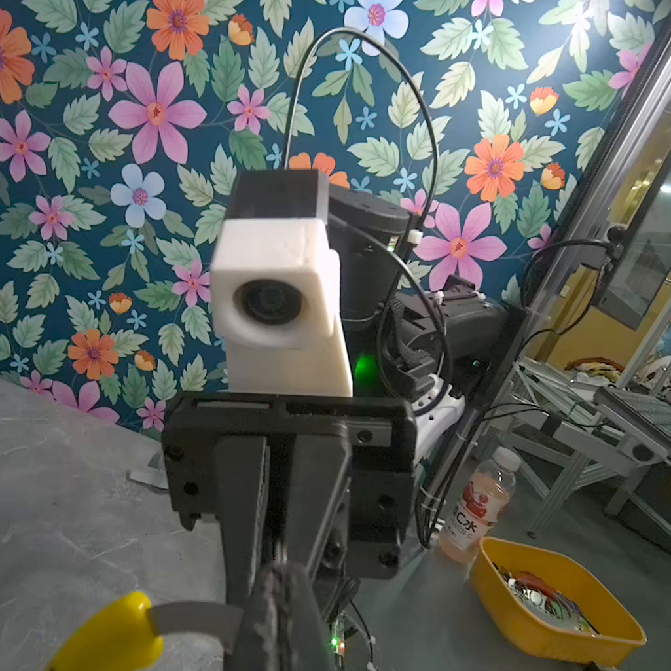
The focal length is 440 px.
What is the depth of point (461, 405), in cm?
49.0
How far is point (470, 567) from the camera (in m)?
0.753
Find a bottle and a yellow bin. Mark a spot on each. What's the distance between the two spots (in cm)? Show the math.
Bottle: pixel (486, 494), depth ≈ 72.1 cm
Yellow bin: pixel (547, 641), depth ≈ 61.1 cm
Gap in the image plane ≈ 15.9 cm
Depth gap = 72.1 - 61.1 = 11.0 cm
Straight-line distance = √(gap in the image plane² + depth gap²) = √(15.9² + 11.0²) = 19.3 cm
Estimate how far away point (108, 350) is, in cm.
76.8
